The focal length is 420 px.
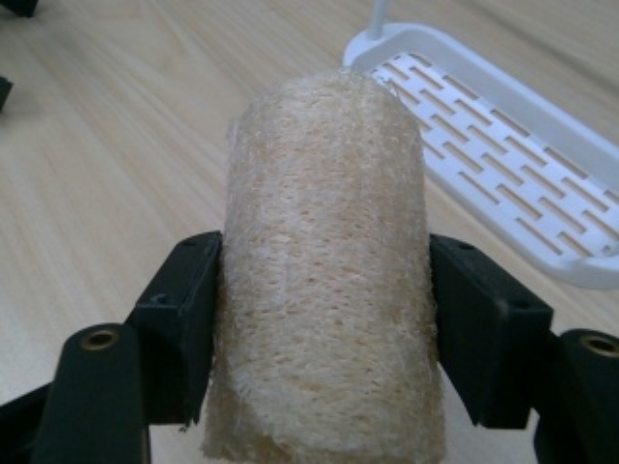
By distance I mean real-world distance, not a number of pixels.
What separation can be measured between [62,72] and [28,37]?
0.139 feet

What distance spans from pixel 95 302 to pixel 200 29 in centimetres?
17.1

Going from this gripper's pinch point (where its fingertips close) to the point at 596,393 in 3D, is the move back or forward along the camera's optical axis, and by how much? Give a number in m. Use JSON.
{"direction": "back", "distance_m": 0.056}

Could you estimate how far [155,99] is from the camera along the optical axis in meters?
0.213

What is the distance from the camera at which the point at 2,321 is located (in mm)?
150

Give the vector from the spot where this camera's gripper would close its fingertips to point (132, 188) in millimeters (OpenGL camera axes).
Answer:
(-81, 26, -71)

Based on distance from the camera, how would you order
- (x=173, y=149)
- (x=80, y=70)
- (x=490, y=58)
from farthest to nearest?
(x=490, y=58), (x=80, y=70), (x=173, y=149)

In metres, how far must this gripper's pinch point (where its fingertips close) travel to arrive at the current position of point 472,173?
0.119

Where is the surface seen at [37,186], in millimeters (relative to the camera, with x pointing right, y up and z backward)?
(-123, 21, -181)

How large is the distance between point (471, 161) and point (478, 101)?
4.2 centimetres

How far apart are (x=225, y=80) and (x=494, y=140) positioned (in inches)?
5.52

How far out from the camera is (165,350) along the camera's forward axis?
0.212 feet

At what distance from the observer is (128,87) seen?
0.216 meters

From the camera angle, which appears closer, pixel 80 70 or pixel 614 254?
pixel 614 254

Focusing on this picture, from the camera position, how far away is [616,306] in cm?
17.3

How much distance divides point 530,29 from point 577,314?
0.181 metres

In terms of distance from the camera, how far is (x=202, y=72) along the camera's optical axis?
224 mm

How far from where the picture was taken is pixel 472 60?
0.220m

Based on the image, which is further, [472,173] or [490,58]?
[490,58]

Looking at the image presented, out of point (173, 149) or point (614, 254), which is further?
point (173, 149)

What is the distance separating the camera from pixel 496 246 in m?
0.182

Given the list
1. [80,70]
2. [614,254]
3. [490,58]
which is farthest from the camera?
[490,58]

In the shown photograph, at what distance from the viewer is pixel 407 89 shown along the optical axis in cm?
22.5

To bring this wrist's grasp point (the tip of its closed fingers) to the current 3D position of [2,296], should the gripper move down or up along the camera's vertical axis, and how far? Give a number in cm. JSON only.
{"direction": "down", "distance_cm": 1.9}

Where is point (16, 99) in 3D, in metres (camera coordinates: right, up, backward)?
(-0.153, 0.069, -0.207)

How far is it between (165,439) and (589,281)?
168 mm

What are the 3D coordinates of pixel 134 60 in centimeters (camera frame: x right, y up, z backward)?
(-9.7, 9.5, -22.6)
